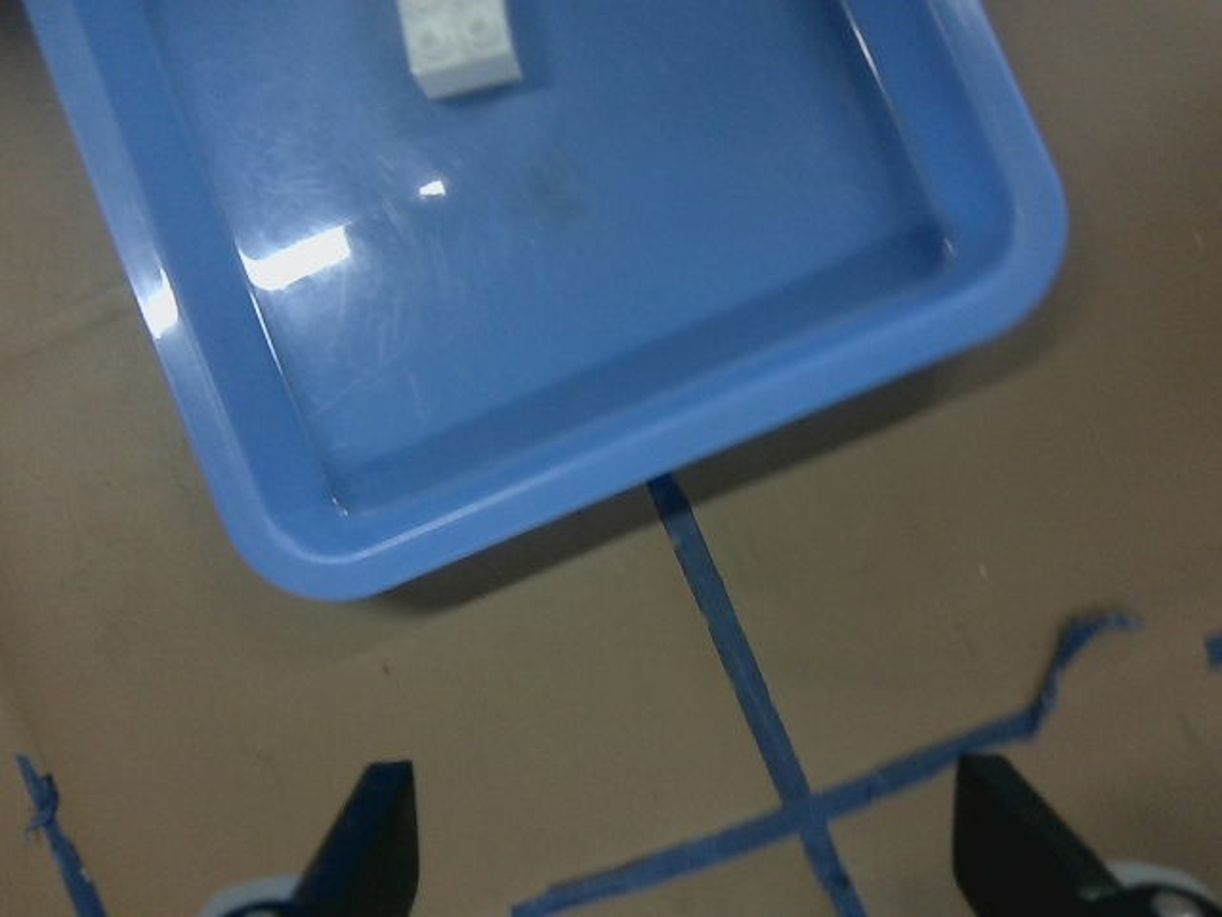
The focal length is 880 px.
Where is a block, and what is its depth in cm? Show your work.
Location: (459, 37)
Edge pixels: (407, 53), (510, 32)
Apparent span = sqrt((510 - 407)^2 + (53 - 32)^2) = 105 px
Physical span ≈ 3.3 cm
Depth = focal length * physical span / apparent span = 880 * 3.3 / 105 = 27.7 cm
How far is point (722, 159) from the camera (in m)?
0.288
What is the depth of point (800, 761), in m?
0.284
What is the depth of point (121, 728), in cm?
30.1
